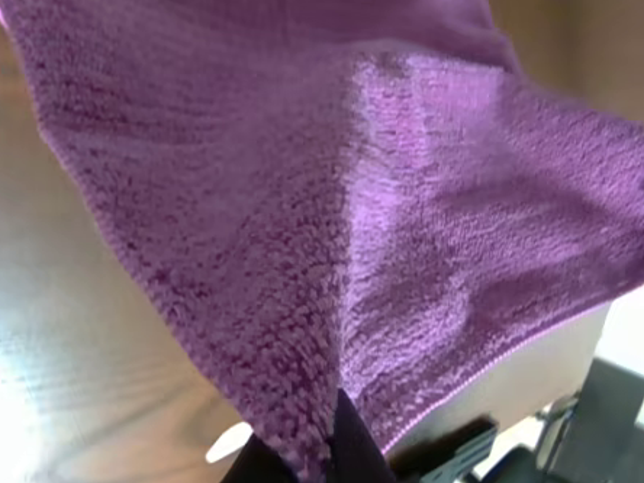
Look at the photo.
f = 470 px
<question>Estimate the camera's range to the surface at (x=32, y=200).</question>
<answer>Around 23.3 centimeters.</answer>
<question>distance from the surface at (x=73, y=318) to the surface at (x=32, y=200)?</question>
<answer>7.3 centimeters</answer>
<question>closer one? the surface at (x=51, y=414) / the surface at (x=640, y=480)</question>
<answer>Closer: the surface at (x=51, y=414)</answer>
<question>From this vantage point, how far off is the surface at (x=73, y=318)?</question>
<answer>Looks like 26.6 centimeters.</answer>
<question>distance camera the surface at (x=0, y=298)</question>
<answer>I'd say 23.8 centimeters.</answer>
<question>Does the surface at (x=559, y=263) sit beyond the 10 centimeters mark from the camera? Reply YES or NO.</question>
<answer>YES</answer>
